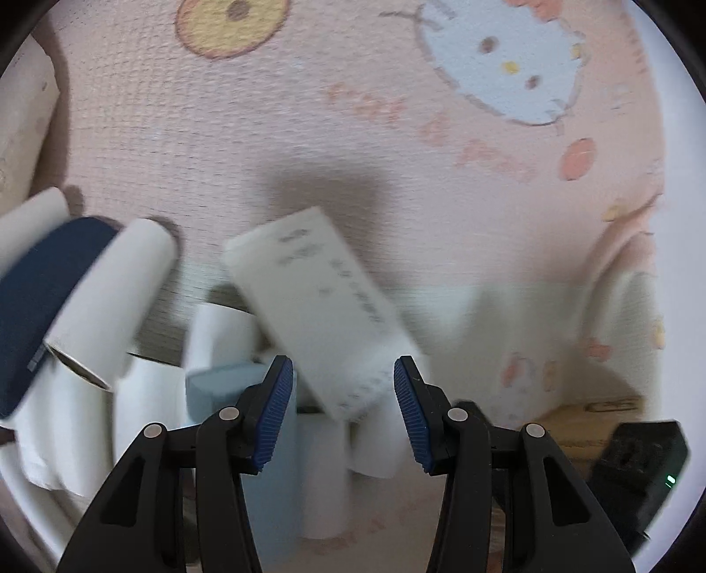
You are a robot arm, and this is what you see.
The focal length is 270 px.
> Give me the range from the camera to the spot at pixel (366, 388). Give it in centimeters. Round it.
16cm
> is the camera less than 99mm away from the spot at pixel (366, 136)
No
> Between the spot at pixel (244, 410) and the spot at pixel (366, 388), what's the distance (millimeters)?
90mm
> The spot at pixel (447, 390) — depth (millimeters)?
257mm
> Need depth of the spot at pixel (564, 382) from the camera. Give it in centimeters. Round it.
38cm
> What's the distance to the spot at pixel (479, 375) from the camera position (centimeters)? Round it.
28cm
